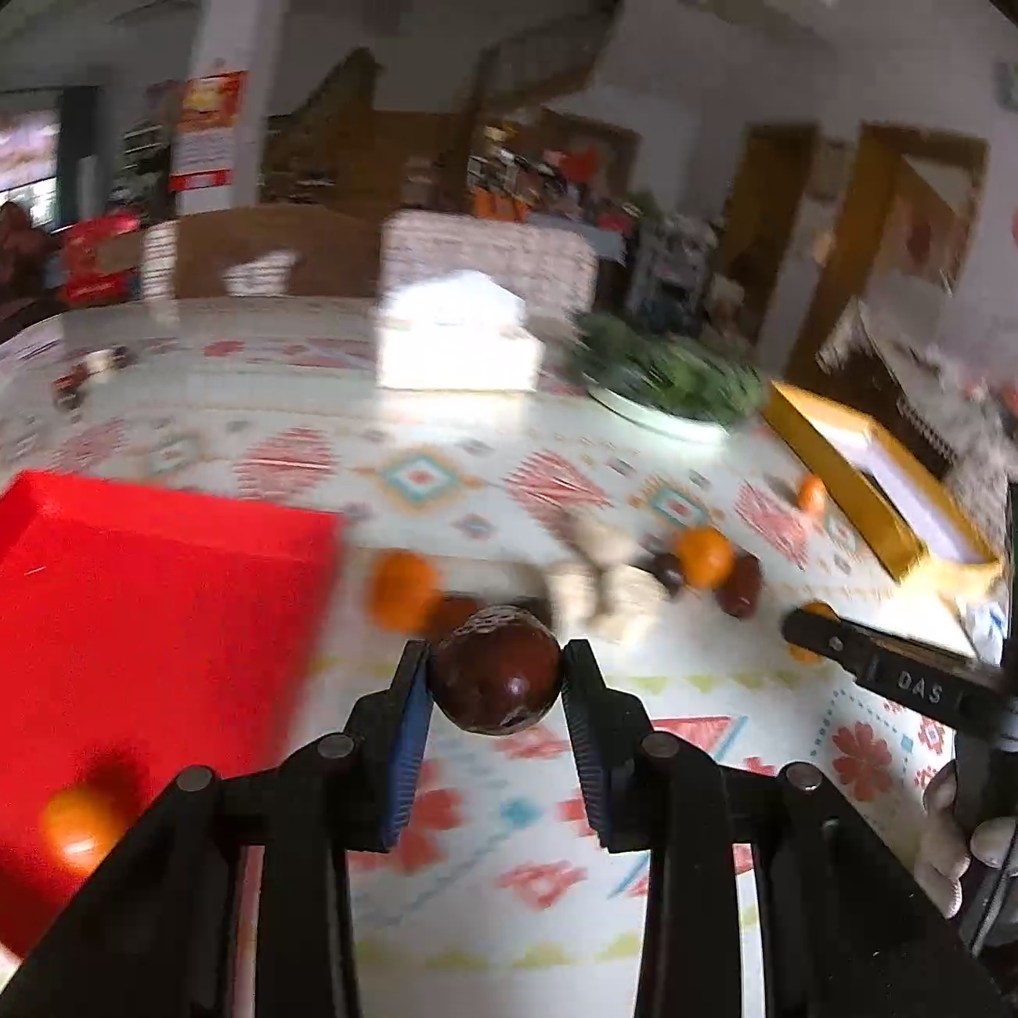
the dark round fruit at [493, 680] grasp width: 1.2 inches
estimated 3D distance, the dark round fruit at [493, 680] to the red tray at [110, 634]: 7.8 inches
the red tray or the dark round fruit at [493, 680] nearer camera: The dark round fruit
